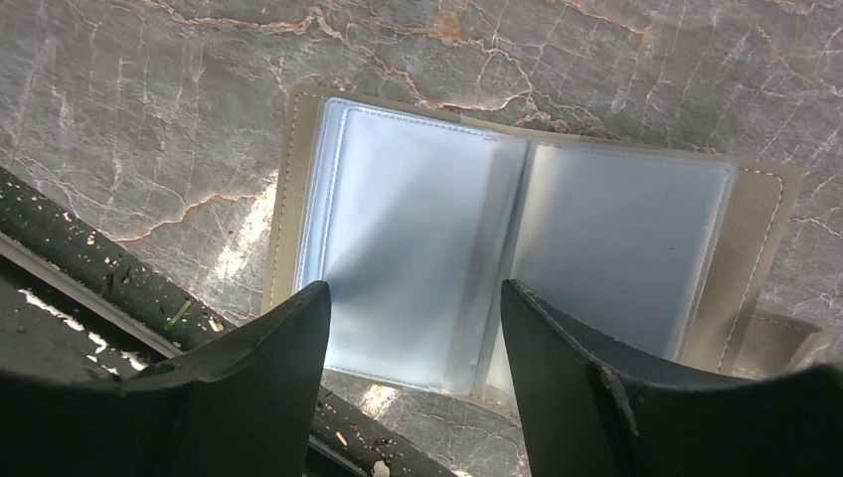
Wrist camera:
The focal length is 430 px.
claw tip to the credit cards near (x=626, y=249) distance = 0.07 metres
the card holder near (x=759, y=249) left-right offset = right: 0.13 metres
